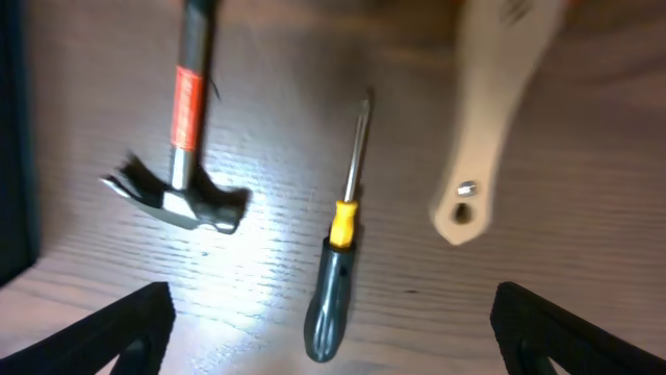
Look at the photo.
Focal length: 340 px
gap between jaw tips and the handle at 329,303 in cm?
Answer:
Estimated at 8.9 centimetres.
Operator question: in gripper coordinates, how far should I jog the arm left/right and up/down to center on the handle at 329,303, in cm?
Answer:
Move 0.1 centimetres to the left and 6.0 centimetres down.
